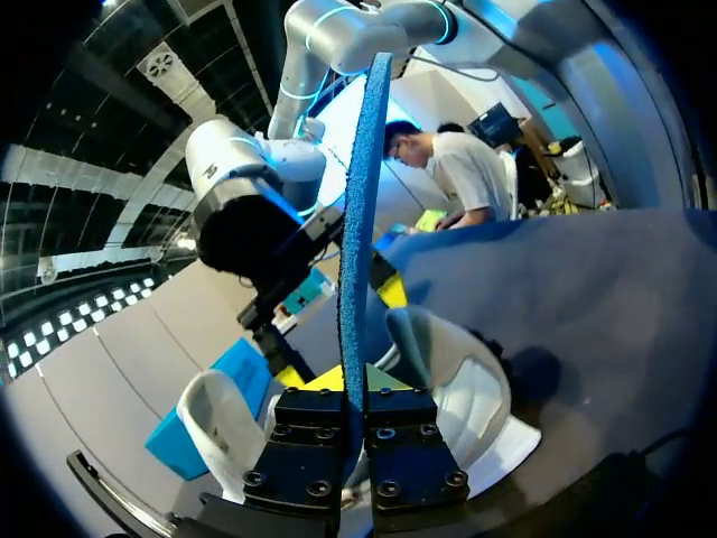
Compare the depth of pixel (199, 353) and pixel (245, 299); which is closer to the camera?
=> Pixel (199, 353).
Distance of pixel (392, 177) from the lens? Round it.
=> 7 ft.
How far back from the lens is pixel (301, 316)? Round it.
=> 6 ft.
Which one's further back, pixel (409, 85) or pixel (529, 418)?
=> Pixel (409, 85).
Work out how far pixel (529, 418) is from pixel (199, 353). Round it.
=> 9 ft.
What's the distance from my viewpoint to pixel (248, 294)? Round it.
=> 8 ft.
